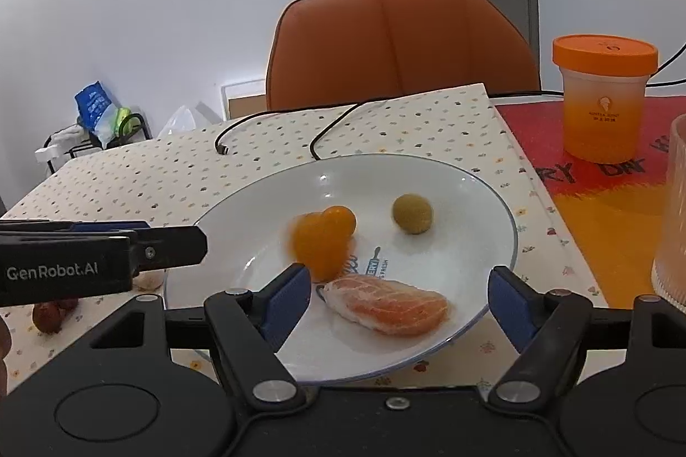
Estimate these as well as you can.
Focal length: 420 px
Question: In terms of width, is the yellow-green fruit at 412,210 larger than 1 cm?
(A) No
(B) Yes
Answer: (B)

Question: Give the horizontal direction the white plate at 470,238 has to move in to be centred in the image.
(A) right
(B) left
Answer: (B)

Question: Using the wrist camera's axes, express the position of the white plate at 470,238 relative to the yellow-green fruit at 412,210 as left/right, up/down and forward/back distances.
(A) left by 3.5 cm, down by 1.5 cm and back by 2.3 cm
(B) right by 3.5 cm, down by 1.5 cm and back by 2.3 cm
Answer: (B)

